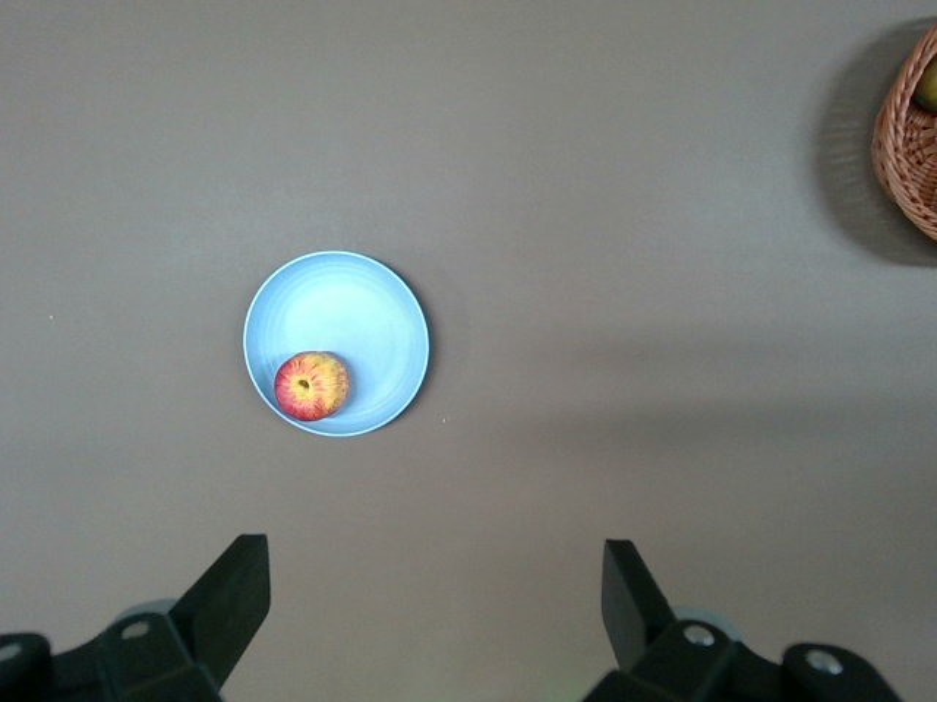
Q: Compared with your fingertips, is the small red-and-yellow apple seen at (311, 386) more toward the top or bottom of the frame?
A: Top
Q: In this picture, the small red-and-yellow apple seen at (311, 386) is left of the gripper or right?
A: Left
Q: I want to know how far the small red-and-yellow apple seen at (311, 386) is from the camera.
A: 22.7 in
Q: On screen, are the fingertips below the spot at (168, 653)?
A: No
